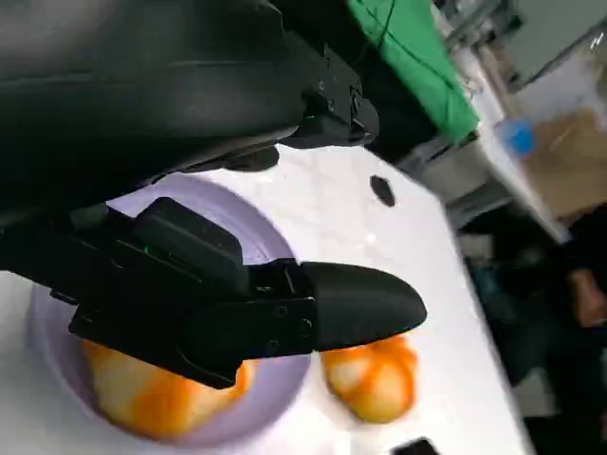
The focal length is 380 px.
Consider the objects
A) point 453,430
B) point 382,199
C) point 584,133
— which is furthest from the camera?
point 584,133

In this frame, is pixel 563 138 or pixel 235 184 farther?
pixel 563 138

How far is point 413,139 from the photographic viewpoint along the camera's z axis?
815 mm

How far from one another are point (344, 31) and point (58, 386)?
65.8 cm

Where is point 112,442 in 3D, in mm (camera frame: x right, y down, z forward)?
(-109, 119, 206)

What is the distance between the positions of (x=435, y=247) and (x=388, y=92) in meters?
0.332

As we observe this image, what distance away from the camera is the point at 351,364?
317 millimetres

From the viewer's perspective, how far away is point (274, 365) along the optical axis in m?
0.287

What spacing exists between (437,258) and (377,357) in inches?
12.44

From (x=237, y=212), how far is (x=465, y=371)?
37.1cm

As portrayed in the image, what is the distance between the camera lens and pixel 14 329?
0.202m

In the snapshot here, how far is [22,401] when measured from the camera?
190 millimetres

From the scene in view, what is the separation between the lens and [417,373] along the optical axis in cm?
41.8

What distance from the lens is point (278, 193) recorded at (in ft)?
1.341

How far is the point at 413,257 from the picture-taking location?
54.2 centimetres

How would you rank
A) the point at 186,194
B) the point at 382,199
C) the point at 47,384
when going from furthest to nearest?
the point at 382,199 > the point at 186,194 > the point at 47,384

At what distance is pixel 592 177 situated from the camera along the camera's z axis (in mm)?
1227

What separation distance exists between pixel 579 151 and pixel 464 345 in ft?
3.637

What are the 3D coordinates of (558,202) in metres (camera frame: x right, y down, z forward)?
(0.861, -0.092, 1.277)

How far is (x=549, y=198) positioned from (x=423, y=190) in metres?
0.867

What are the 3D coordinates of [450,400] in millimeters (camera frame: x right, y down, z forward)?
(167, 202, 434)

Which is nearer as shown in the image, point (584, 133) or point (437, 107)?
point (437, 107)
